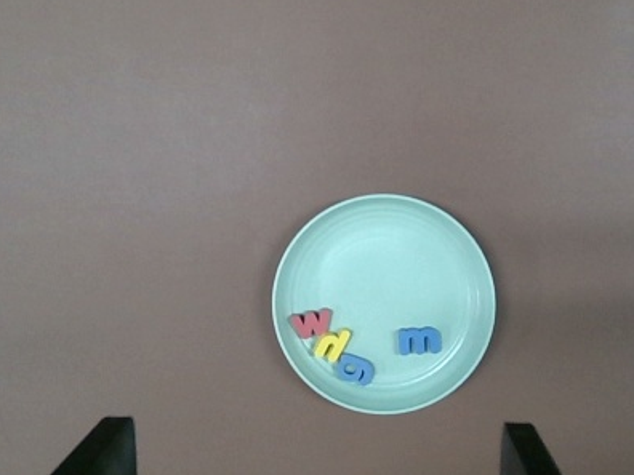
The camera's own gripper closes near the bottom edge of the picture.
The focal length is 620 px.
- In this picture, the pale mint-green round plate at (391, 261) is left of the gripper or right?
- right
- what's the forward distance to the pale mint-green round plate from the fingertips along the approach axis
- 41.0 centimetres
